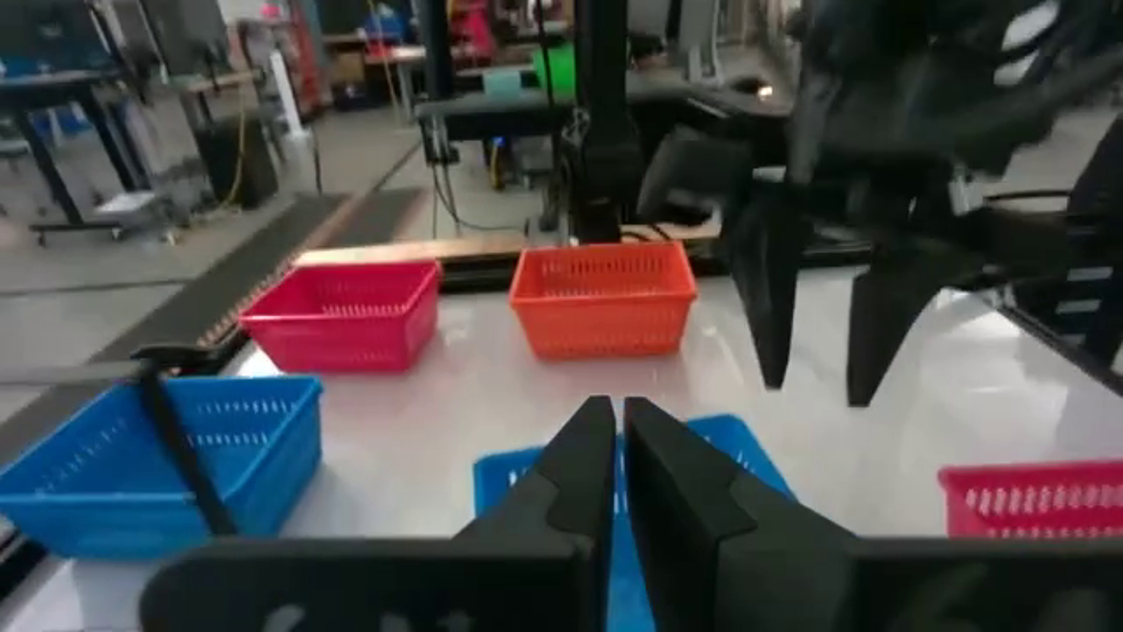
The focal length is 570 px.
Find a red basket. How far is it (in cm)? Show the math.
Pixel: (344, 318)
Opposite edges: (241, 316), (436, 316)
Span in pixels = 436 − 241 = 195 px
True span ≈ 16.1 cm
Distance = focal length × true span / span in pixels = 570 × 16.1 / 195 = 47.1 cm
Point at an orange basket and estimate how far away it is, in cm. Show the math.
Pixel: (602, 297)
Opposite edges: (511, 305), (695, 296)
Span in pixels = √((695 − 511)² + (305 − 296)²) = 184 px
True span ≈ 14.7 cm
Distance = focal length × true span / span in pixels = 570 × 14.7 / 184 = 45.5 cm
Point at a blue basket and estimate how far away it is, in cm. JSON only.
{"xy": [95, 497], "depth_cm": 29.3}
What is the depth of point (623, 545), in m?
0.323
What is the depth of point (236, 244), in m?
3.050
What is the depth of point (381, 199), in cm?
337.7
